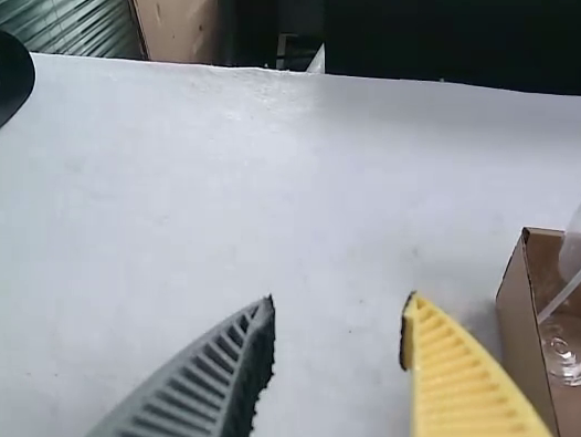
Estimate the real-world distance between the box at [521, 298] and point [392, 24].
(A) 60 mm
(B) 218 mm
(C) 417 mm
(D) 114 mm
(C)
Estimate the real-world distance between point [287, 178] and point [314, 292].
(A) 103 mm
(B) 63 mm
(A)
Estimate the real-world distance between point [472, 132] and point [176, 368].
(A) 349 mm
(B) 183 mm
(A)
